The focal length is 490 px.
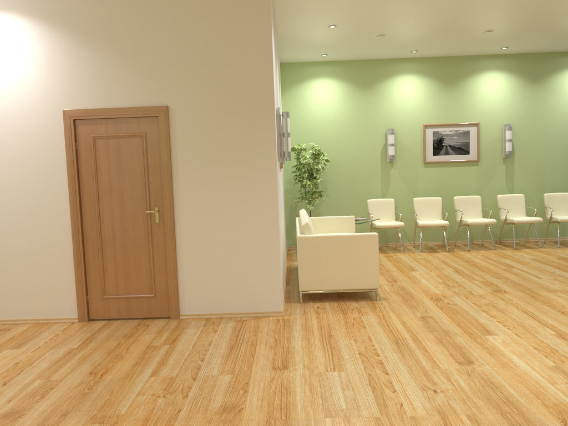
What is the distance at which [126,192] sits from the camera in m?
4.87

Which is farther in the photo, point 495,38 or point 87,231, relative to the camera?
point 495,38

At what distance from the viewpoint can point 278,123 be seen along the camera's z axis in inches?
205

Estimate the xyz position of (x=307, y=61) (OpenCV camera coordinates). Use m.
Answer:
(0.41, -2.68, 8.72)

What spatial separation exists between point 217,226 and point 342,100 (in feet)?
15.6

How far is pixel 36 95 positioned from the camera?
4.79 m

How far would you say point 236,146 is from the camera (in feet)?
15.8

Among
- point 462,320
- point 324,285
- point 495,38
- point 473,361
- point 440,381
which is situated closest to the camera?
point 440,381

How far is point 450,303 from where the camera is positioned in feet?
17.0

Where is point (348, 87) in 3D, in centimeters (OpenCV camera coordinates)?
(115, -224, 876)

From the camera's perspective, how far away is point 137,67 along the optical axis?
4756 millimetres

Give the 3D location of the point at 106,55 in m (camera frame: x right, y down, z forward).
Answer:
(-1.72, -1.52, 4.75)

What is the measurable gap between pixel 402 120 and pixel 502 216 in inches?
95.6

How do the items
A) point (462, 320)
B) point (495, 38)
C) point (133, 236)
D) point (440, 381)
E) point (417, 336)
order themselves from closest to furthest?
point (440, 381) < point (417, 336) < point (462, 320) < point (133, 236) < point (495, 38)

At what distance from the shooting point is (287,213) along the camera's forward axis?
29.5 feet

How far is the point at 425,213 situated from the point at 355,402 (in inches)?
240

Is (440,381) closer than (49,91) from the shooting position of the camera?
Yes

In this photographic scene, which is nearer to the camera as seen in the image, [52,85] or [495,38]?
[52,85]

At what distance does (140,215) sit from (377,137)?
5.20m

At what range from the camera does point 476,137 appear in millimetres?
8795

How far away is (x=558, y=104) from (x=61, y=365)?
346 inches

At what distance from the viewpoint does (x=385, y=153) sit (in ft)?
29.0

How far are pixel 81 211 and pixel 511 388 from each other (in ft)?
13.3
